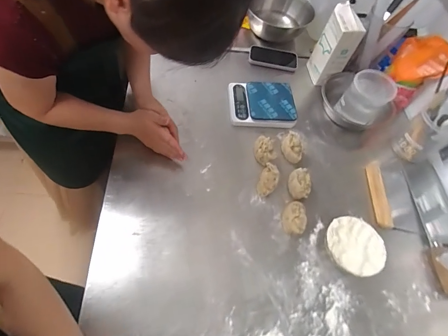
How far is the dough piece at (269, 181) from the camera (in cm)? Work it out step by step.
Opposite edges: (273, 163), (262, 197)
Actual size: about 8.0 cm
Size in pixels = sqrt((273 - 262)^2 + (197 - 163)^2) = 36 px
Focal length: about 300 px
Depth = focal length * actual size / size in pixels = 300 * 8.0 / 36 = 66.7 cm
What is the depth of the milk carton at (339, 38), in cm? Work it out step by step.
Opposite edges: (354, 11), (314, 85)
Actual size: about 23.4 cm
Size in pixels = sqrt((354 - 314)^2 + (85 - 11)^2) = 84 px
Depth = focal length * actual size / size in pixels = 300 * 23.4 / 84 = 83.6 cm
